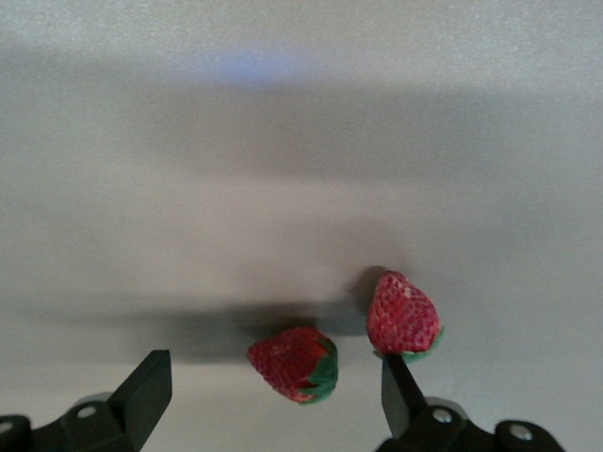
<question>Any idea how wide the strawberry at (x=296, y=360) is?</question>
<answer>Roughly 1.3 inches</answer>
